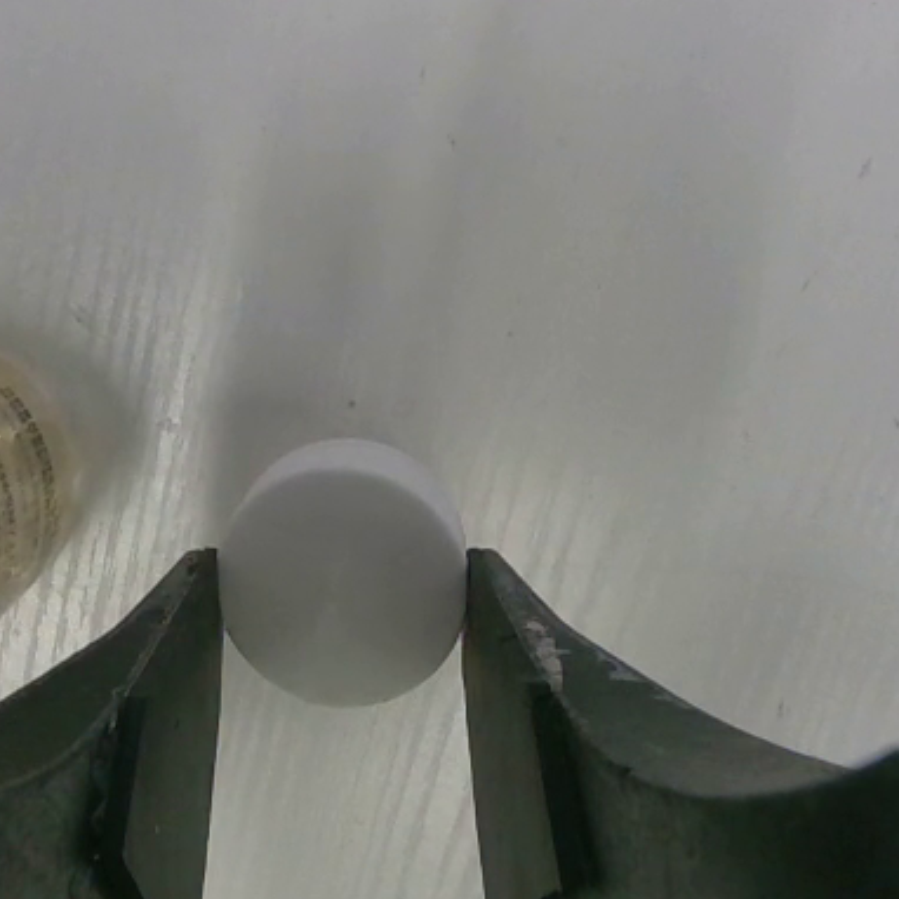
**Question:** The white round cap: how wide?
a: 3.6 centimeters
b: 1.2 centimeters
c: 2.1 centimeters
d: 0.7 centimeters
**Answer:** a

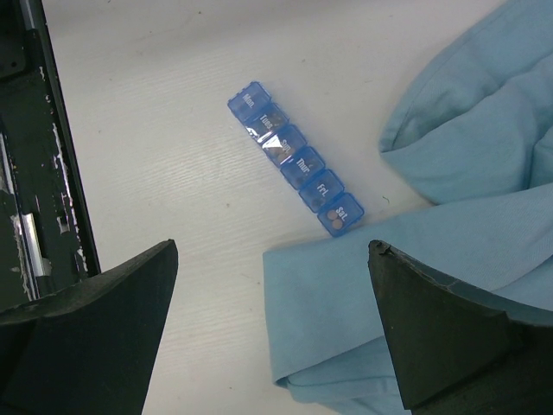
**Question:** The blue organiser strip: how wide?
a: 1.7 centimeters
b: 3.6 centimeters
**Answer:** b

